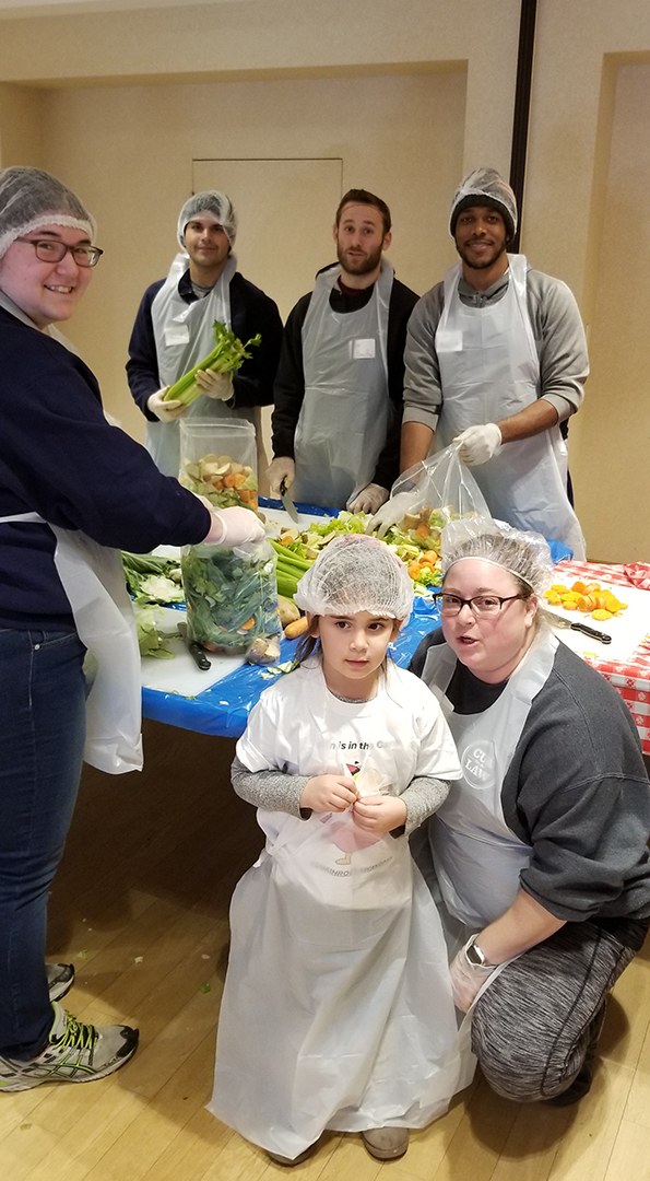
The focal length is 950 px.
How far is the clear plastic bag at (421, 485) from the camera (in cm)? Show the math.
Opposite edges: (365, 532), (473, 476)
Physical size across the view ≈ 34.0 cm
Size in the image = sqrt((473 - 365)^2 + (532 - 476)^2) = 122 px
Distance = focal length * physical size / size in the image = 950 * 34.0 / 122 = 264.8 cm
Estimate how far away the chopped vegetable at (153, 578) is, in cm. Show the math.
Opposite edges: (125, 578), (181, 578)
Physical size across the view ≈ 14.2 cm
Size in the image = 181 - 125 = 56 px
Distance = focal length * physical size / size in the image = 950 * 14.2 / 56 = 240.9 cm
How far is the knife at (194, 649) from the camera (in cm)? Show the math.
Opposite edges: (180, 622), (207, 670)
Physical size across the view ≈ 11.7 cm
Size in the image = sqrt((207 - 180)^2 + (670 - 622)^2) = 55 px
Distance = focal length * physical size / size in the image = 950 * 11.7 / 55 = 202.1 cm
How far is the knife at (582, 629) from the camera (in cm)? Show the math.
Opposite edges: (547, 616), (611, 641)
Physical size across the view ≈ 14.9 cm
Size in the image = sqrt((611 - 547)^2 + (641 - 616)^2) = 69 px
Distance = focal length * physical size / size in the image = 950 * 14.9 / 69 = 205.1 cm
